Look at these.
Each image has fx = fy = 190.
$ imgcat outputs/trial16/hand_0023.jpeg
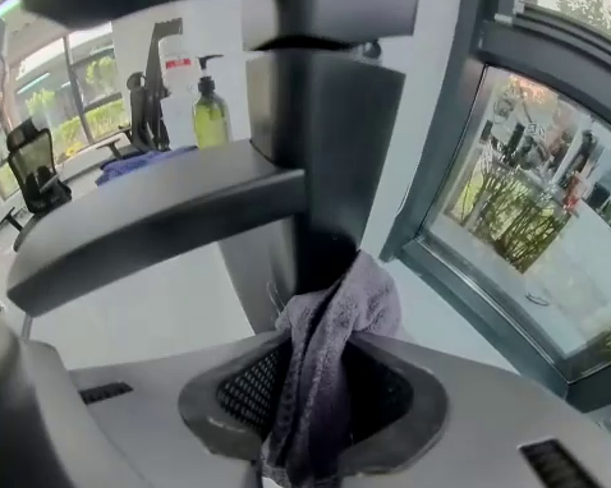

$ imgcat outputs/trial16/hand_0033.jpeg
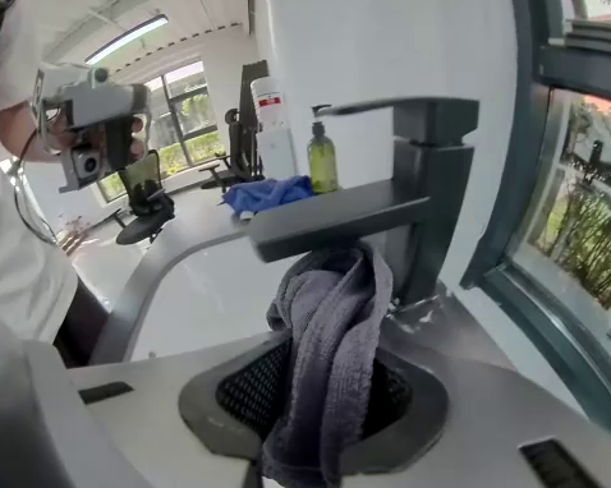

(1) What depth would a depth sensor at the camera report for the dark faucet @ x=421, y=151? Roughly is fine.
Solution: About 92 mm.
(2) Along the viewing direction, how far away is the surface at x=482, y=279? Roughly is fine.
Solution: It's roughly 466 mm from the lens.
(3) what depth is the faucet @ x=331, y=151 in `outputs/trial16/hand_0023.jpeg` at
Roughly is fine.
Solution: Around 51 mm.
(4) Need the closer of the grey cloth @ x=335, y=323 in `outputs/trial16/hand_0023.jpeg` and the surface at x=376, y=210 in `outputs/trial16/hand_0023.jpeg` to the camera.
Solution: It's the grey cloth @ x=335, y=323 in `outputs/trial16/hand_0023.jpeg`.
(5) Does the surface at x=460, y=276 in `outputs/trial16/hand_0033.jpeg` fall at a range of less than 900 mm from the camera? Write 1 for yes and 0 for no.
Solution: 1
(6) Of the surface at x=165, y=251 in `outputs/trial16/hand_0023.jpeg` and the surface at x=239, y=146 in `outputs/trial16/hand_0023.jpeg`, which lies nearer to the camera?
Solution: That's the surface at x=165, y=251 in `outputs/trial16/hand_0023.jpeg`.
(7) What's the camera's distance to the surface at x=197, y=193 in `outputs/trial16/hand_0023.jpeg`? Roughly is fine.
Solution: Around 45 mm.
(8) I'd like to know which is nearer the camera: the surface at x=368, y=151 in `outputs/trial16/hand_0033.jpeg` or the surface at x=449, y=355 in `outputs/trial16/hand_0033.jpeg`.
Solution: The surface at x=449, y=355 in `outputs/trial16/hand_0033.jpeg` is closer to the camera.
